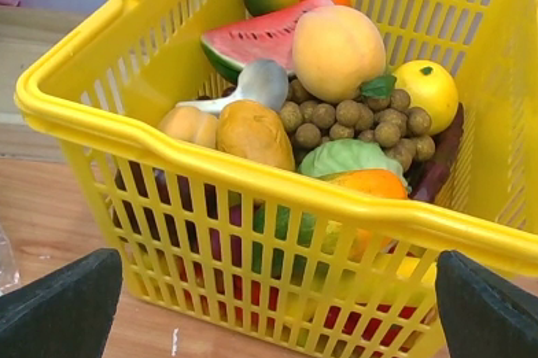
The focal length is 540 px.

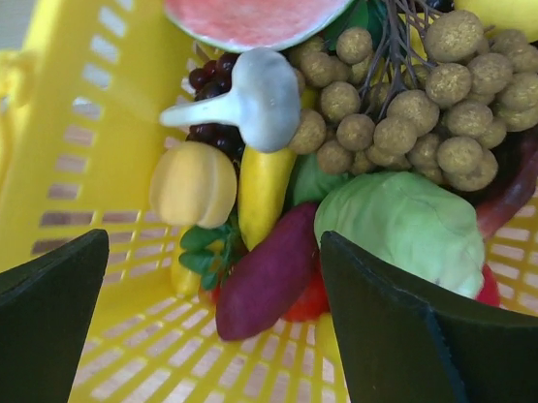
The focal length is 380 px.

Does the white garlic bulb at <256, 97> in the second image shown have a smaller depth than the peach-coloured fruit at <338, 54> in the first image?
Yes.
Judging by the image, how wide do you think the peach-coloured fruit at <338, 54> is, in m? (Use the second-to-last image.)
0.078
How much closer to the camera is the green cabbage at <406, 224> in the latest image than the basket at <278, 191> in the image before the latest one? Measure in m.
0.079
